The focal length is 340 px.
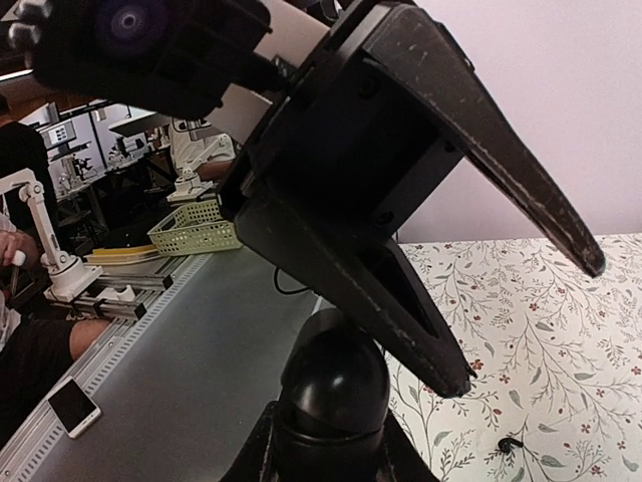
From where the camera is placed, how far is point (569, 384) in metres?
0.340

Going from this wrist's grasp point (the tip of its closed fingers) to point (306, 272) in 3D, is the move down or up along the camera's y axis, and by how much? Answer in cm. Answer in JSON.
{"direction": "up", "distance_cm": 4.4}

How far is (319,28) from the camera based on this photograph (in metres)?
0.099

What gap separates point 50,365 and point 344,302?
925 millimetres

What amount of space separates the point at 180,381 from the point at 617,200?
1000 millimetres

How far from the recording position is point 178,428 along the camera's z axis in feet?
1.303

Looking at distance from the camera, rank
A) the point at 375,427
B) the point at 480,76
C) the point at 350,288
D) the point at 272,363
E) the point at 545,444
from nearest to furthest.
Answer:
the point at 375,427 → the point at 350,288 → the point at 545,444 → the point at 272,363 → the point at 480,76

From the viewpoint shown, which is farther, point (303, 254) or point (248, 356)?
point (248, 356)

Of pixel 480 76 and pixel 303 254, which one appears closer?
pixel 303 254

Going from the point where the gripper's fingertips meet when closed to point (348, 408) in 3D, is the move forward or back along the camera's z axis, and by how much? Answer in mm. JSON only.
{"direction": "back", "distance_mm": 31}

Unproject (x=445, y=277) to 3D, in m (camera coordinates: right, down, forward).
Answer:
(0.230, 0.071, 0.606)

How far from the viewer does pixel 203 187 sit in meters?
1.342

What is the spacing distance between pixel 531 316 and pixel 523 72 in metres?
0.478

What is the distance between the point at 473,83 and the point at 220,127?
83mm

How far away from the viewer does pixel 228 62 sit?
7.1cm

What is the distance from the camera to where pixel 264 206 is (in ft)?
0.322

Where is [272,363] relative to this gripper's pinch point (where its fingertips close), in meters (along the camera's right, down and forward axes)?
(-0.077, 0.135, 0.400)

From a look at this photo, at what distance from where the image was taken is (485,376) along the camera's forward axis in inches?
15.60

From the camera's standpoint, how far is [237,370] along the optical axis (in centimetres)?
48.9

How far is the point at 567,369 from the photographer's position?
36.1 centimetres

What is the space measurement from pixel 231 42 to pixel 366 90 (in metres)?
0.042

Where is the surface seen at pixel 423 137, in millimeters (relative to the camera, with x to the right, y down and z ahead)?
(37, -37, 118)

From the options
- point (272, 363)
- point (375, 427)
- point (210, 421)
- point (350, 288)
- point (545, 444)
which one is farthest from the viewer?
point (272, 363)

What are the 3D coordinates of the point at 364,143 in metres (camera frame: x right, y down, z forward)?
(0.014, -0.031, 0.108)

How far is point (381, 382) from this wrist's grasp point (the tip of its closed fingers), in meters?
0.035

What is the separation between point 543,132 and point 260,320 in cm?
69.2

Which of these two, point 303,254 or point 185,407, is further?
point 185,407
